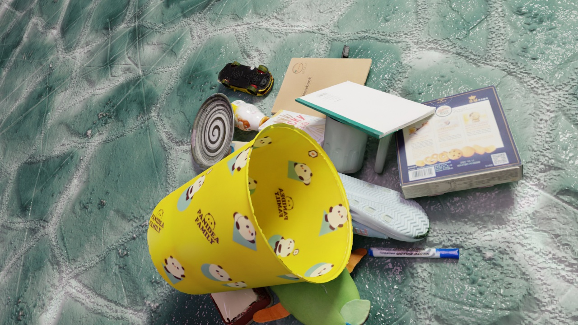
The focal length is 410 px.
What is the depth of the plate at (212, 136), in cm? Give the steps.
Edges: (217, 92), (208, 168)
True span across the view ≈ 17.2 cm
Span in pixels = √((217 − 208)² + (168 − 92)²) = 77 px
Distance = focal length × true span / span in pixels = 410 × 17.2 / 77 = 91.6 cm
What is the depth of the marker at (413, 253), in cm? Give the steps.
Edges: (367, 252), (459, 253)
True span across the view ≈ 15.2 cm
Span in pixels = √((459 − 367)² + (253 − 252)²) = 92 px
Distance = focal length × true span / span in pixels = 410 × 15.2 / 92 = 67.7 cm
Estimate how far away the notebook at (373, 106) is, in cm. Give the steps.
Edges: (295, 99), (434, 110)
True span across the view ≈ 25.4 cm
Span in pixels = √((434 − 295)² + (110 − 99)²) = 139 px
Distance = focal length × true span / span in pixels = 410 × 25.4 / 139 = 74.9 cm
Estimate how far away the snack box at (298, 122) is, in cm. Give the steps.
Edges: (259, 126), (323, 142)
True span across the view ≈ 13.7 cm
Span in pixels = √((323 − 259)² + (142 − 126)²) = 66 px
Distance = focal length × true span / span in pixels = 410 × 13.7 / 66 = 85.1 cm
